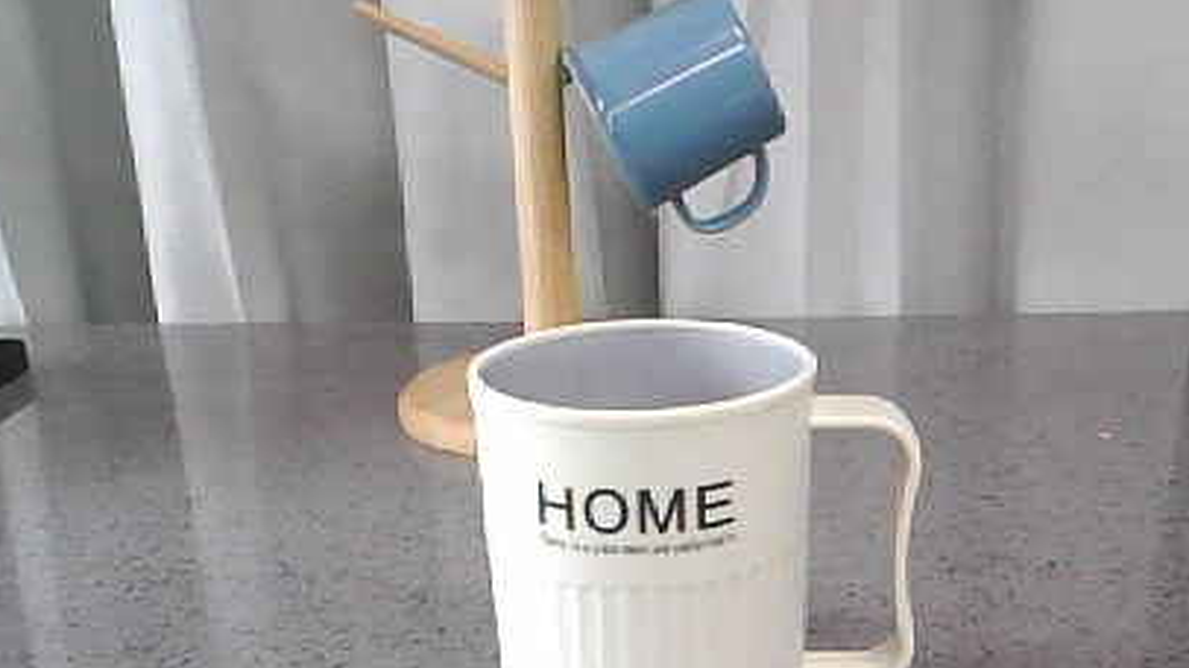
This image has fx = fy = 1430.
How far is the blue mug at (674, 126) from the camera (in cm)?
55.5
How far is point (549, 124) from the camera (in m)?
0.567
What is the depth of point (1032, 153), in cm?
72.1
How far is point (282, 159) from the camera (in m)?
0.763
